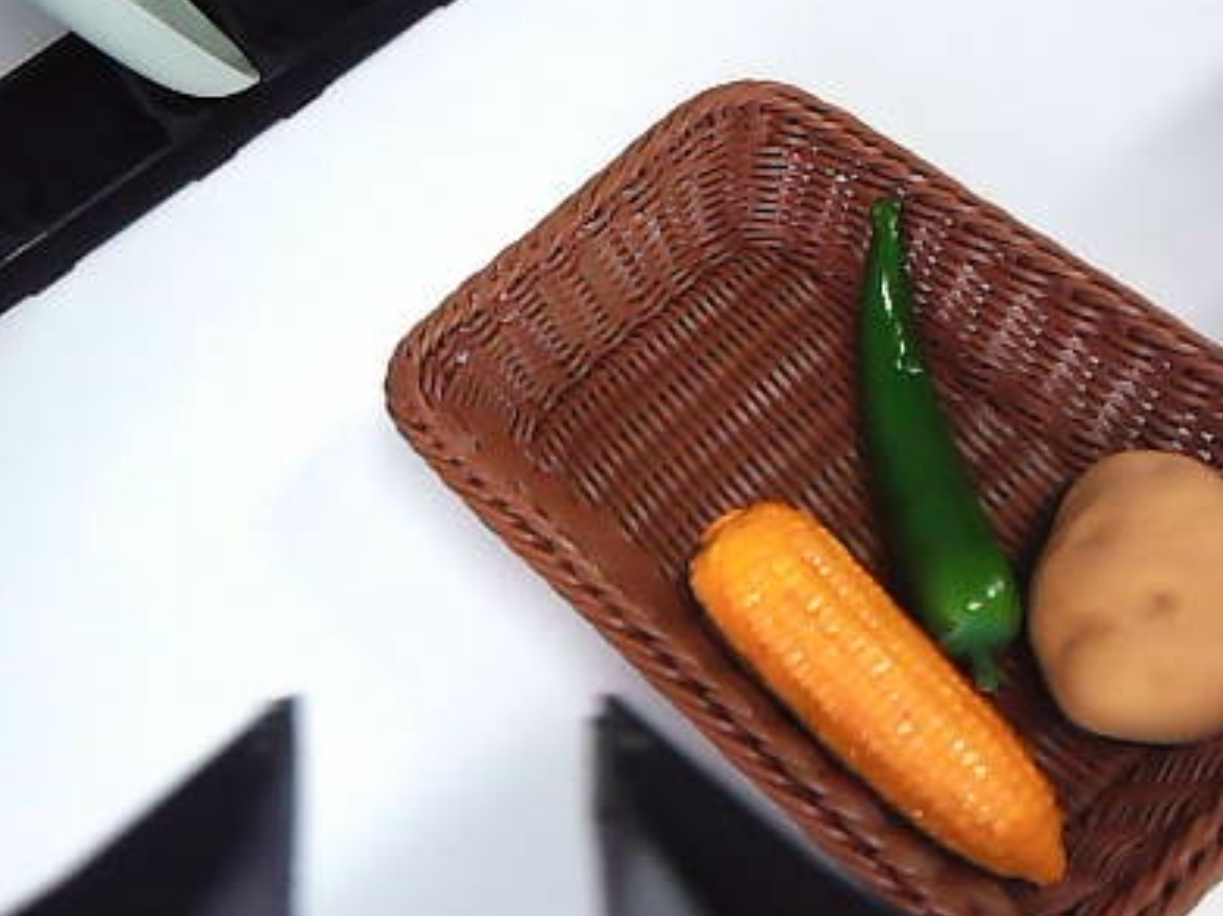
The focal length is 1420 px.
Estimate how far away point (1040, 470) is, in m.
0.480
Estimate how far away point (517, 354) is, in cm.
52.6
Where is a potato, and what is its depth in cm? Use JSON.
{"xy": [1155, 595], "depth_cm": 39.3}
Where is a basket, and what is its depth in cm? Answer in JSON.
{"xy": [502, 382], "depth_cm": 52.8}
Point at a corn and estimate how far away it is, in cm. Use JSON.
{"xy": [874, 683], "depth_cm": 41.0}
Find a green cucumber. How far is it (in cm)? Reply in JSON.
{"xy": [927, 461], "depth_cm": 46.1}
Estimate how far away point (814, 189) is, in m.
0.527
